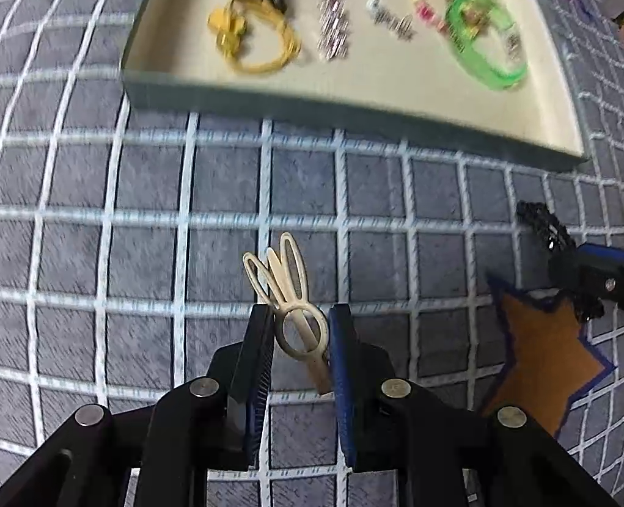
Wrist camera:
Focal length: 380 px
camera to the spot at pixel column 112, row 90 distance pls

Its depth is about 17.3 centimetres.

Depth-wise, the spot at pixel column 52, row 297 or the spot at pixel column 513, row 154: which comes first?

The closer one is the spot at pixel column 52, row 297.

Distance of the spot at pixel column 308, row 496 from the lens?

I'd estimate 16.7 centimetres.

